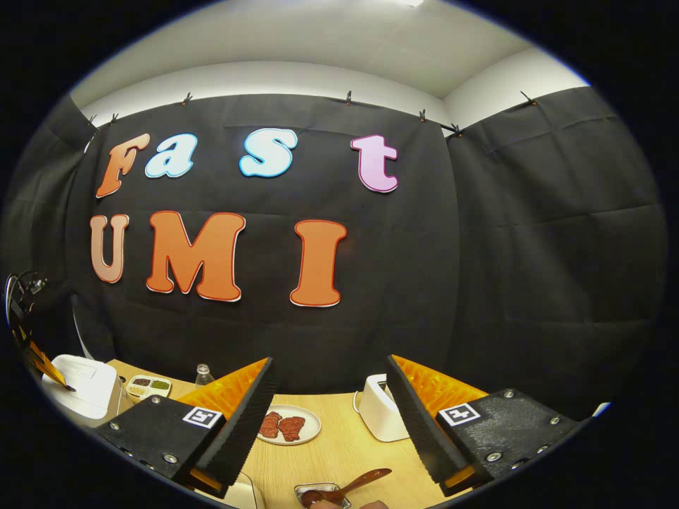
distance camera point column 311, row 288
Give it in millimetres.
Estimated at 690 mm.

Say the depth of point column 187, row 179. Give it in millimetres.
Its depth is about 598 mm.

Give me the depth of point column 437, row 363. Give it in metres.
Somewhere near 0.782 m.

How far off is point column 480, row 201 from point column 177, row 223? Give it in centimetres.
~111.8 cm

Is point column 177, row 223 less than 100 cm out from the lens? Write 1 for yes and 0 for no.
1

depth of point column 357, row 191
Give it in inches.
29.5 in or so.

